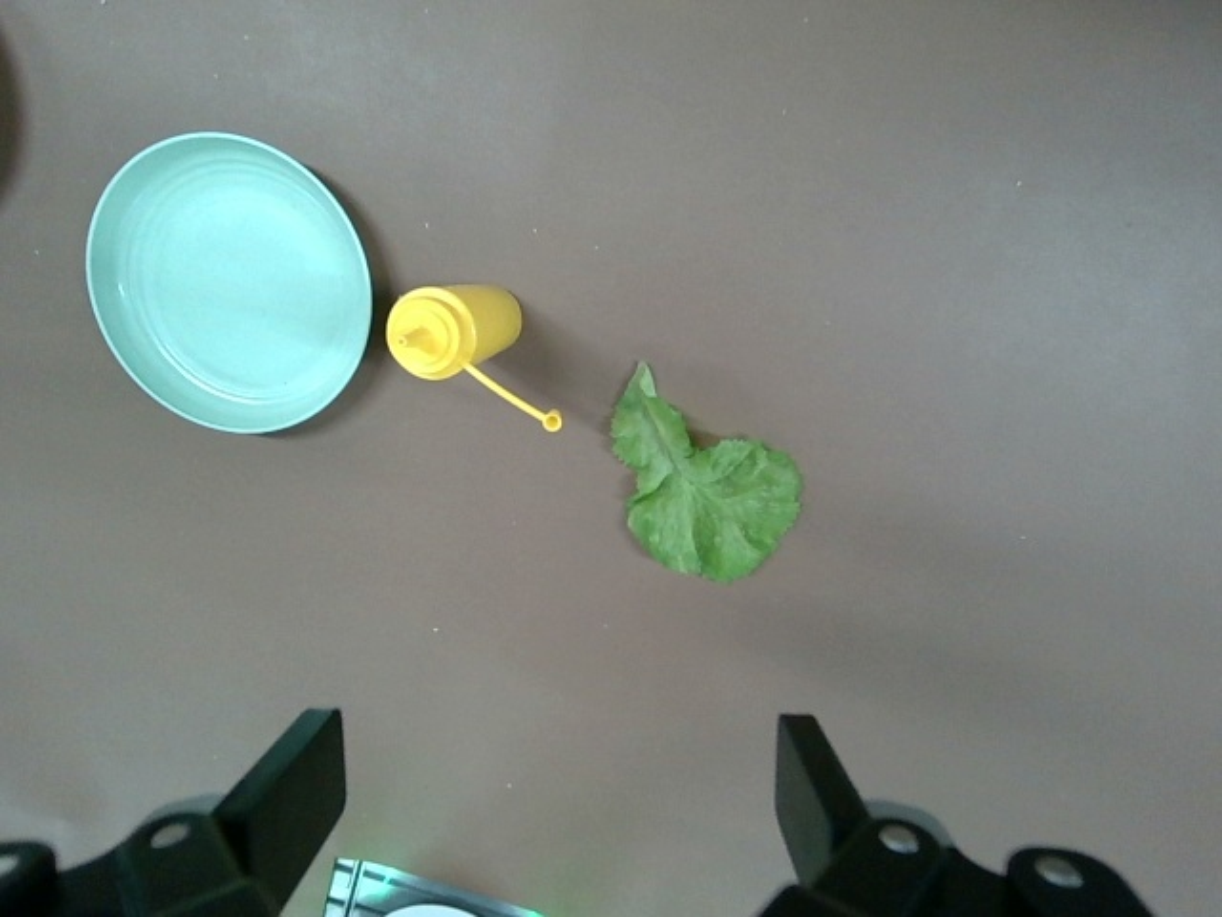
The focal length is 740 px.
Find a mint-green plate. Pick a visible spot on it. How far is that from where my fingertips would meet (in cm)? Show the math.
Where the fingertips would meet: pixel (567, 731), depth ≈ 16.4 cm
Mint-green plate: pixel (226, 272), depth ≈ 51.5 cm
Forward = object depth − fingertip depth = 51.5 − 16.4 = 35.1 cm
Right of the fingertips ≈ -26.3 cm
Down from the fingertips ≈ -19.3 cm
Total distance = √(forward² + right² + down²) = √(35.1² + (-26.3)² + (-19.3)²) = 47.9 cm
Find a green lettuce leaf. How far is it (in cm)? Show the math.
Position in the image: (711, 511)
Edge pixels: (614, 439), (778, 544)
Size in the image = √((778 − 614)² + (544 − 439)²) = 195 px
True size ≈ 14.2 cm
Depth = focal length × true size / size in the image = 740 × 14.2 / 195 = 53.9 cm
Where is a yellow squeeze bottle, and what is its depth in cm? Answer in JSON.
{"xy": [443, 329], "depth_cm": 37.1}
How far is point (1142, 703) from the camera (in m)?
0.562
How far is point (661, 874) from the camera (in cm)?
63.1
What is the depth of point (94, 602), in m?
0.596
